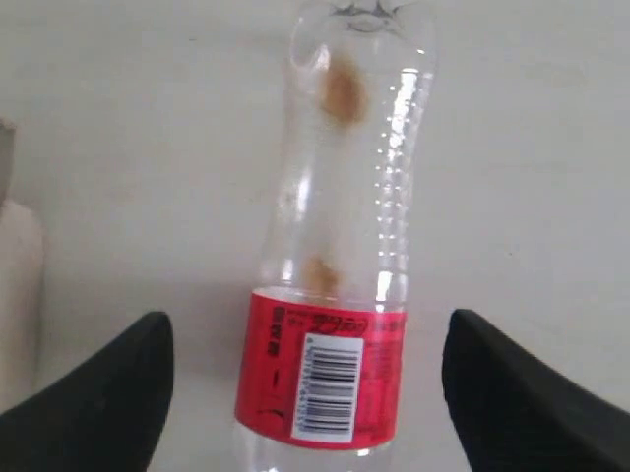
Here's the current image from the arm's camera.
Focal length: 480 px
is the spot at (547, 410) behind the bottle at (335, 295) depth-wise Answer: no
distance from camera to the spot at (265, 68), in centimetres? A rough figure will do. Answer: Roughly 23 cm from the viewpoint.
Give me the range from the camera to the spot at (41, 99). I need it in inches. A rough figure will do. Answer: 9 in or so.
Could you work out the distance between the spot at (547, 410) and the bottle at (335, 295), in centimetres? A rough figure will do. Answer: Approximately 15 cm.
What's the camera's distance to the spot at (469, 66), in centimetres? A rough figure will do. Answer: 23 cm.
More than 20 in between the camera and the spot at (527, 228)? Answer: no
